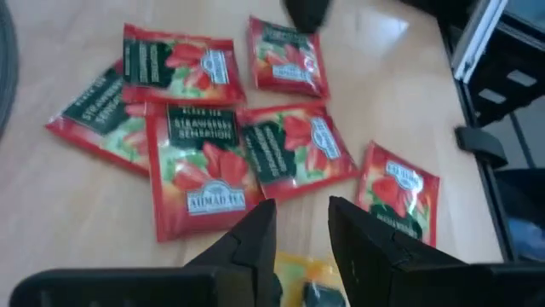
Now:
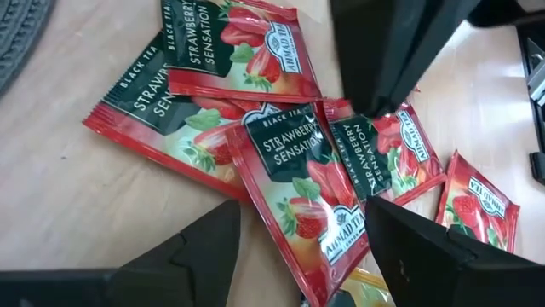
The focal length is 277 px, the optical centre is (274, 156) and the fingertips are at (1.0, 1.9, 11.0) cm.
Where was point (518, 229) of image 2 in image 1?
[441, 197]
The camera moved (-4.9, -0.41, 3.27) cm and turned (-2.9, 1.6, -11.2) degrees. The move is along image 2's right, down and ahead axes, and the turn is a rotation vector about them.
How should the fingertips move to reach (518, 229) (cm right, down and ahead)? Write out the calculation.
Same point in image 1: (441, 197)
Lens distortion: small
Corrected for the turn = (441, 197) rotated by (2.9, -1.6, 11.2) degrees = (420, 212)
Shift in x = 420 - 518 = -98 px
Pixels from centre = 420 - 274 = 146 px
Depth = (focal length * move right - pixels from centre * move ahead) / shift = (277 * (-4.9) - 146 * 3.27) / (-98) = (-1357.3 - 477.42) / (-98) = -1834.72 / (-98) = 18.7 cm
Right of the camera: about 16.7 cm
Down from the camera: about 5.1 cm
Offset = (right, down, depth) - fingertips = (16.7, 5.1, 18.7) - (1.0, 1.9, 11.0) = (15.7, 3.2, 7.7) cm
Would the fingertips close on that exact spot? no
